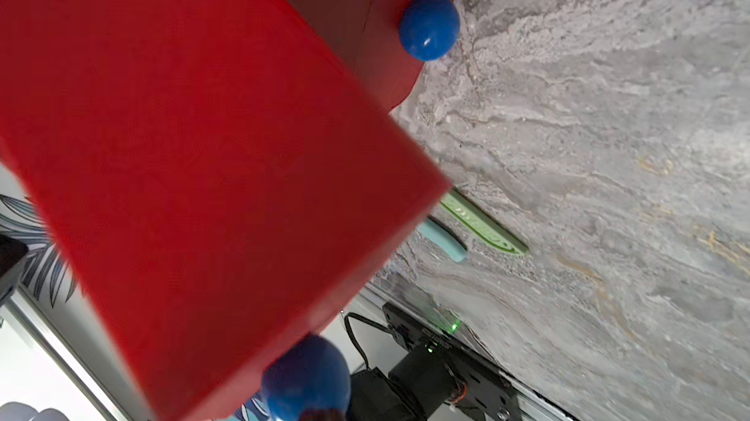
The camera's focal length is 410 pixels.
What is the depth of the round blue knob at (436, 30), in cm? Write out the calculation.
True size ≈ 3.0 cm
Edge pixels: (405, 10), (454, 43)
Size in the image = √((454 - 405)² + (43 - 10)²) = 59 px
Distance from the camera = focal length × true size / size in the image = 410 × 3.0 / 59 = 20.8 cm
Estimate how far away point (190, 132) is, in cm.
7.4
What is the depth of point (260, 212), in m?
0.07
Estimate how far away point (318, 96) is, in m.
0.08
